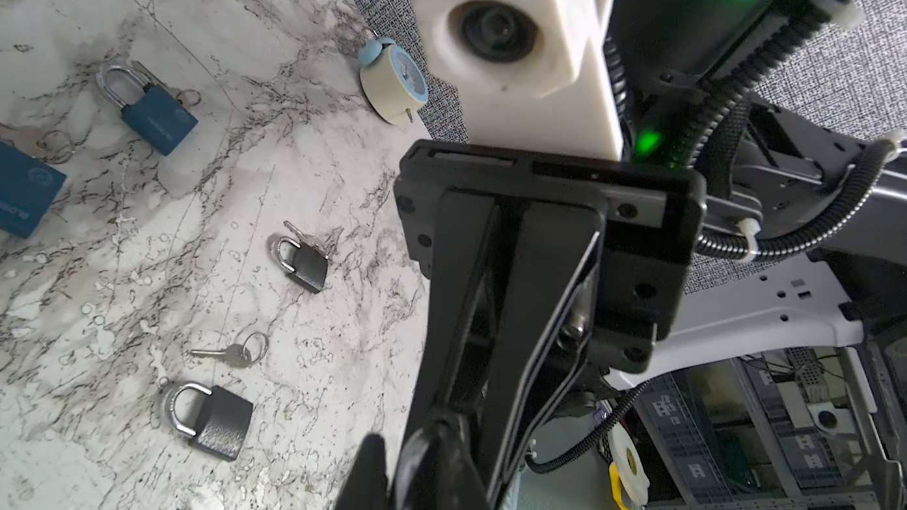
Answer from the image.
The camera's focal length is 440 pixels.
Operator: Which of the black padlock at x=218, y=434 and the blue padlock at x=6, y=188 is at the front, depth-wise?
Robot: blue padlock
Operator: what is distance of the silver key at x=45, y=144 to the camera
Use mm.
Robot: 243
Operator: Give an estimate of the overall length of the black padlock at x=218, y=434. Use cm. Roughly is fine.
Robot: 5
